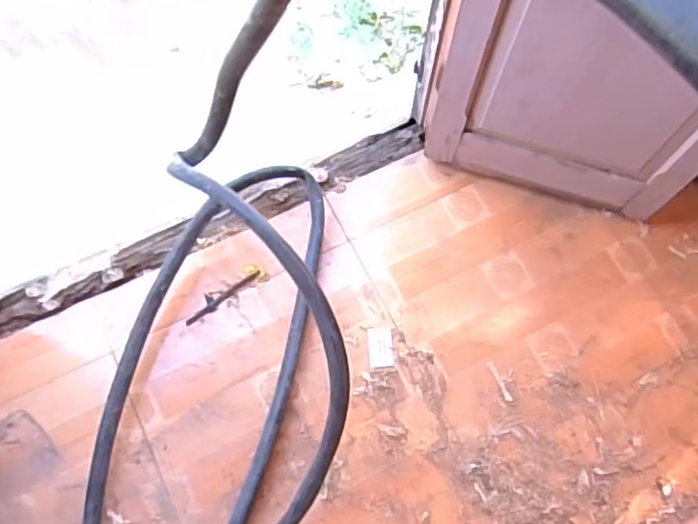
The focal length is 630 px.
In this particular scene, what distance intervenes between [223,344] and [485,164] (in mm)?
735

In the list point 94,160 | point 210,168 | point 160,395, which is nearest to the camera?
point 160,395

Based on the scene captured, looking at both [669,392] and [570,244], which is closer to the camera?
[669,392]

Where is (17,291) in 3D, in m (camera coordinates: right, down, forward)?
(-0.748, 0.068, 1.427)

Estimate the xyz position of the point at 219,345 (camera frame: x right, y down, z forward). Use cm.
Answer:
(-28.9, 18.8, 140.5)

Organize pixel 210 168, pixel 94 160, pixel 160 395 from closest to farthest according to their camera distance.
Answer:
pixel 160 395
pixel 210 168
pixel 94 160

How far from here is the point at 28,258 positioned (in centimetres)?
174.5

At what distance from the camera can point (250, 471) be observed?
1.290 meters

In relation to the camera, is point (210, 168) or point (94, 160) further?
point (94, 160)

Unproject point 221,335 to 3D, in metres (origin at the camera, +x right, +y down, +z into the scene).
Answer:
(-0.287, 0.166, 1.413)

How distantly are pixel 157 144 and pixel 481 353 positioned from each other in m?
1.127

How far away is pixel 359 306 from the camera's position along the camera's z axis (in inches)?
56.46

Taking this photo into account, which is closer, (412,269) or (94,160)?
(412,269)

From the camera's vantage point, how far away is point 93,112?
1917mm

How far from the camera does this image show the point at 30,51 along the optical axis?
6.513 ft

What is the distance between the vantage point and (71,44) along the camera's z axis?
2007 mm

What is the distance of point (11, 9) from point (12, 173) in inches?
24.10

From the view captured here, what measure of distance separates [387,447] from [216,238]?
620mm

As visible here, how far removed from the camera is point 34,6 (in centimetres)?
205.5

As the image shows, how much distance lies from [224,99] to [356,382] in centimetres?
66.4

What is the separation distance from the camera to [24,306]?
1426mm

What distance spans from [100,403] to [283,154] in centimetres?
70.6

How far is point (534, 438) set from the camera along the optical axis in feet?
4.366
